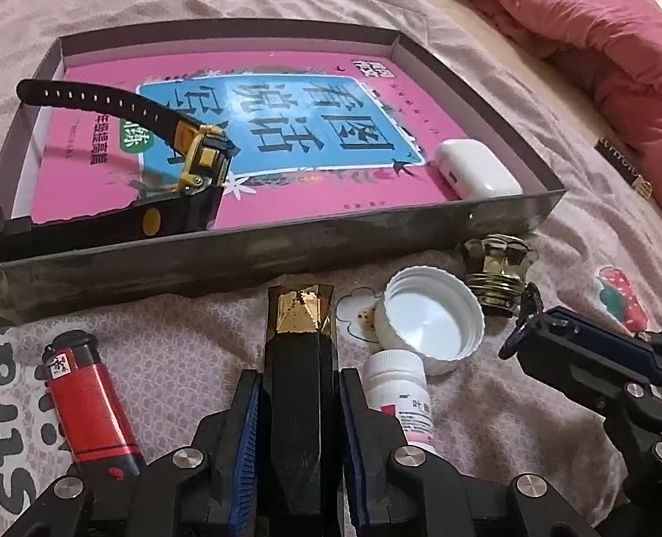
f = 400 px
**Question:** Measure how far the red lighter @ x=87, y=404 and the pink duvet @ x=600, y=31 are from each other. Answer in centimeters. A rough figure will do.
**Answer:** 71 centimetres

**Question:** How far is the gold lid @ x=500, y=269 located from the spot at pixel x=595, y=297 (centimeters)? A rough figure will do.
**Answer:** 10 centimetres

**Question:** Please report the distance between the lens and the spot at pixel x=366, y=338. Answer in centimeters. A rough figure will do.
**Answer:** 17 centimetres

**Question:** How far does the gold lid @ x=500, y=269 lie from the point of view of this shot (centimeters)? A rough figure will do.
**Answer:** 19 centimetres

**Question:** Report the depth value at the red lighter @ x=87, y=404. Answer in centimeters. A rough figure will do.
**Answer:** 11 centimetres

